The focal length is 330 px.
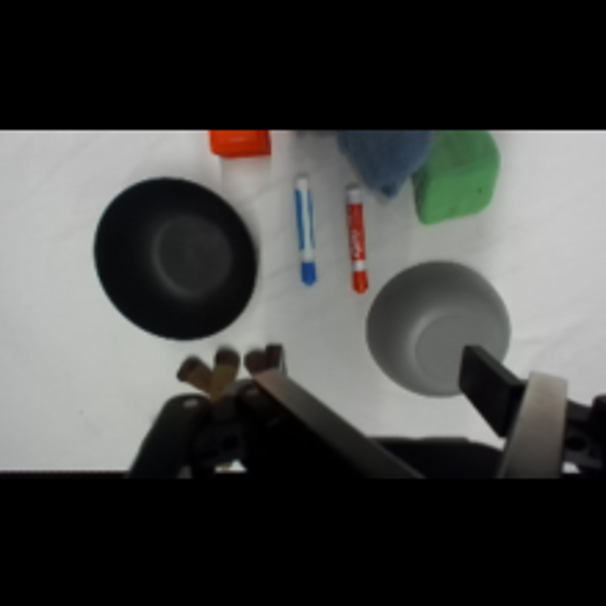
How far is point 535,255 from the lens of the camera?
41.2 cm

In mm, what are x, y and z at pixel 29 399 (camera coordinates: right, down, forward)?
(-401, 142, 490)

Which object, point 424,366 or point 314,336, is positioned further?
point 314,336

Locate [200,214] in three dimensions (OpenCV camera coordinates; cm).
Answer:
(-12.5, -10.8, 41.0)

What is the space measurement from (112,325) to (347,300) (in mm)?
319

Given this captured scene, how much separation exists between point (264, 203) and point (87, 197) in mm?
217

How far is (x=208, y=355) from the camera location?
46.1 cm

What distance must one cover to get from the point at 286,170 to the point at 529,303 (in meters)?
0.349

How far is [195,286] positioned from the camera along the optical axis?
1.427 ft

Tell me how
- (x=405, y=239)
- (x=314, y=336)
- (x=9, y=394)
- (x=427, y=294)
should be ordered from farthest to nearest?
(x=9, y=394) → (x=314, y=336) → (x=405, y=239) → (x=427, y=294)

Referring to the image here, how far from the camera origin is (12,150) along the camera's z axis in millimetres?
403

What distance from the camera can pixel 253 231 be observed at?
41.6cm

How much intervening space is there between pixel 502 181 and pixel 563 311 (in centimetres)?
18.8

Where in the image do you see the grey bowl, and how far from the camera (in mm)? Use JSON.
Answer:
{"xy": [438, 327], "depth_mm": 377}

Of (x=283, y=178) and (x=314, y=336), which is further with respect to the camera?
(x=314, y=336)

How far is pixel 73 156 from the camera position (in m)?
0.402

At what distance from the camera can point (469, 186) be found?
0.360 m

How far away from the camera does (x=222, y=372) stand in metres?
0.432
